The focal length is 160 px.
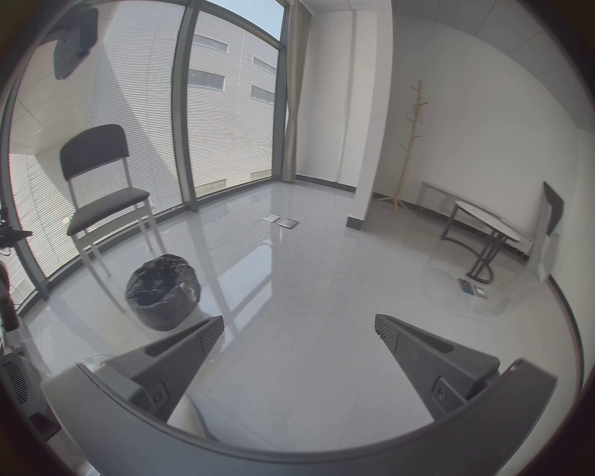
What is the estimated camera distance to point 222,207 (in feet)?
4.75

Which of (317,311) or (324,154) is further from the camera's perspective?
(324,154)

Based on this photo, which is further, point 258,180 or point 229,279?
point 258,180

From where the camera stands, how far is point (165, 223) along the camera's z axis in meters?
1.12

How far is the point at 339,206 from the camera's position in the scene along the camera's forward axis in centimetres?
171.6

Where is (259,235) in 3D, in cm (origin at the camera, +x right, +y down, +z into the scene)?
(-26.2, -1.8, 108.6)

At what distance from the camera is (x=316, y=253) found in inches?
38.22

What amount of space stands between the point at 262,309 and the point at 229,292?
0.18 m

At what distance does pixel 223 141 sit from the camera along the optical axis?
1.49 meters

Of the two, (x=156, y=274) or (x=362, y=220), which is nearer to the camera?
(x=156, y=274)

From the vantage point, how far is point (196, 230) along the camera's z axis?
1074 millimetres

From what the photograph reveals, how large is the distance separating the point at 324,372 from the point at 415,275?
79.0cm

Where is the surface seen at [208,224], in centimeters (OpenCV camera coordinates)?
(-70.5, -11.1, 116.5)

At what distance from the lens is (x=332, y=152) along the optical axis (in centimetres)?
217.9

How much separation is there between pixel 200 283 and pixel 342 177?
228.3 cm

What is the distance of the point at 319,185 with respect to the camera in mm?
2441

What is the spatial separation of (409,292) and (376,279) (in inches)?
8.02

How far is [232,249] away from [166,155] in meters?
1.07

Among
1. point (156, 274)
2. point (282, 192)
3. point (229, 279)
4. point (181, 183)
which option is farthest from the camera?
point (282, 192)

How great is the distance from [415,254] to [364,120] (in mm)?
1861

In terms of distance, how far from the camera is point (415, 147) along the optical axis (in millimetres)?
1567

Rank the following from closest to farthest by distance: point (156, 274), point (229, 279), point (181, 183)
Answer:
point (156, 274) < point (229, 279) < point (181, 183)

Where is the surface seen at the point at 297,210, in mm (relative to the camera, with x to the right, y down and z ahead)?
(4, -258, 1501)
